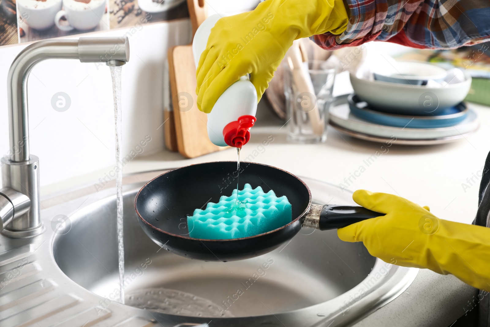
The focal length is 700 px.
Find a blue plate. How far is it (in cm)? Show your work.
Position in the image: (408, 120)
Edge pixels: (351, 112), (464, 118)
Size in pixels = sqrt((464 - 351)**2 + (118 - 112)**2) = 113 px
Actual size ~ 21.5 cm
Depth = focal length * actual size / size in pixels = 700 * 21.5 / 113 = 133.2 cm
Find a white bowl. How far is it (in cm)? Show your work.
Position in the image: (409, 96)
Edge pixels: (354, 91), (465, 97)
Size in pixels = sqrt((465 - 354)**2 + (97 - 91)**2) = 111 px
Actual size ~ 20.8 cm
Depth = focal length * actual size / size in pixels = 700 * 20.8 / 111 = 131.2 cm
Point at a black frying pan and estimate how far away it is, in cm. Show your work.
Position in the image: (218, 183)
Edge pixels: (134, 206), (381, 214)
Size in pixels = sqrt((381 - 134)**2 + (214 - 206)**2) = 247 px
Actual size ~ 34.4 cm
Depth = focal length * actual size / size in pixels = 700 * 34.4 / 247 = 97.5 cm
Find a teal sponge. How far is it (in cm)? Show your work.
Position in the image: (240, 215)
Edge pixels: (188, 226), (290, 205)
Size in pixels = sqrt((290 - 188)**2 + (226 - 205)**2) = 104 px
Actual size ~ 13.9 cm
Depth = focal length * actual size / size in pixels = 700 * 13.9 / 104 = 93.6 cm
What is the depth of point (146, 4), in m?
1.164
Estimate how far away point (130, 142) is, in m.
1.210
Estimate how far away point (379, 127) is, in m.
1.311
